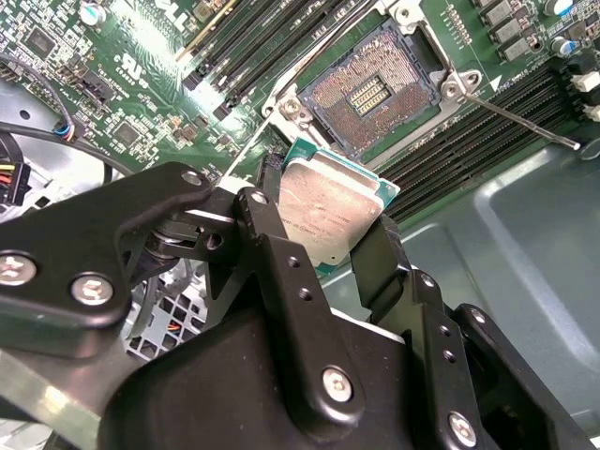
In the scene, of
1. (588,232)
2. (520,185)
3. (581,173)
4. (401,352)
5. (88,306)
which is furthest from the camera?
(520,185)

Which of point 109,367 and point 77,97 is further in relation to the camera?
point 77,97

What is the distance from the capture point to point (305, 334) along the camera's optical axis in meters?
0.071

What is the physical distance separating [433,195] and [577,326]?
108mm

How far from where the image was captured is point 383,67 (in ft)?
0.623

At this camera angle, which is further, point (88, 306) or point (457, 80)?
point (457, 80)

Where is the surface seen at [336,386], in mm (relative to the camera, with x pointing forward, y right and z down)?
(64, 6, 28)

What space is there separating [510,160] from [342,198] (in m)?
0.138

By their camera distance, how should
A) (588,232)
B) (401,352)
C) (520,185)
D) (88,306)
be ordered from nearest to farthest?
1. (88,306)
2. (401,352)
3. (588,232)
4. (520,185)

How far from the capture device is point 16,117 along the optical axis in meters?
0.225

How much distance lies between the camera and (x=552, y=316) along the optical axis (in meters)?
0.156

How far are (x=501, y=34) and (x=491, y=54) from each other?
0.012 meters

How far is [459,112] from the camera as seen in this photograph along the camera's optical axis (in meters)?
0.205

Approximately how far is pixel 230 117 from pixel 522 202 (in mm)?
173

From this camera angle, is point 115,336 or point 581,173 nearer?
point 115,336

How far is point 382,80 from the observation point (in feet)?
0.634

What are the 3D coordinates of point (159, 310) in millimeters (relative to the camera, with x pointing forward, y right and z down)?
(275, -103, 66)

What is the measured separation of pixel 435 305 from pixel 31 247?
0.101 metres

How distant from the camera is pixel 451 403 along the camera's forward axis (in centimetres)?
7.3

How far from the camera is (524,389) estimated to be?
0.090m

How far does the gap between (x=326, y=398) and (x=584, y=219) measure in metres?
0.182

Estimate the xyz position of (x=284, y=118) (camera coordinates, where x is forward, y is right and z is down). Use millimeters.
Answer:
(204, -8, -57)

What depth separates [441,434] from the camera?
6.5 cm
